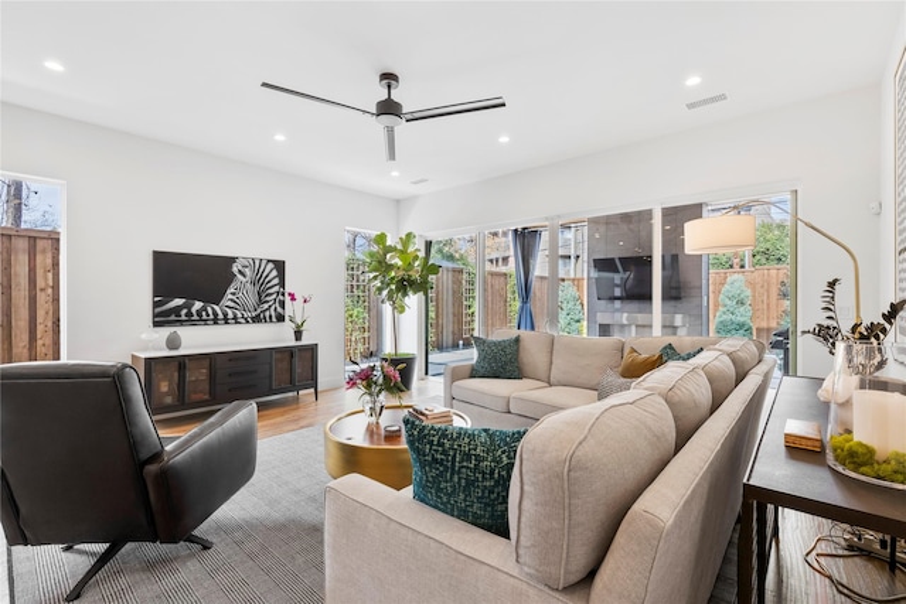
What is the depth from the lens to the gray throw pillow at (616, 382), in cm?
301.4
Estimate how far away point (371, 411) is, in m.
2.699
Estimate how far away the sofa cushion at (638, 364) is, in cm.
309.9
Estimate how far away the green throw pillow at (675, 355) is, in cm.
310.7
